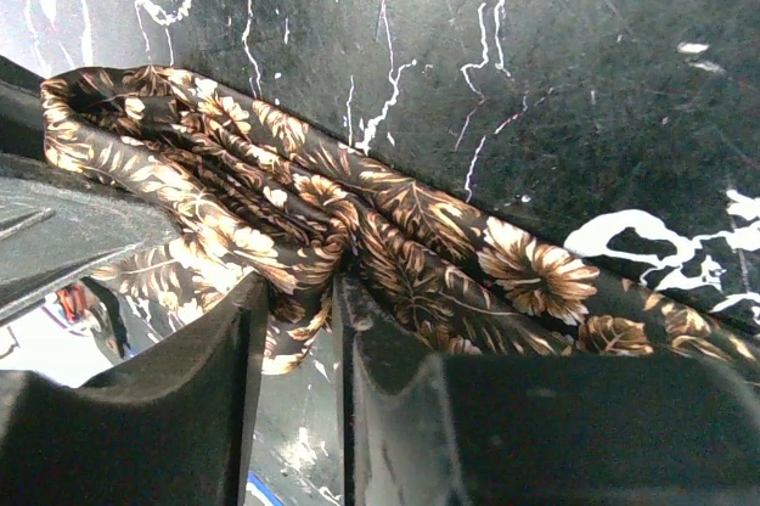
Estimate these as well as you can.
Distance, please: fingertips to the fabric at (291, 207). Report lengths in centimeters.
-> 2.2 centimeters
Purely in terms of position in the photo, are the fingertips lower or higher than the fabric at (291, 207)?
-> lower
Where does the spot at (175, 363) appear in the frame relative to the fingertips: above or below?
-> below
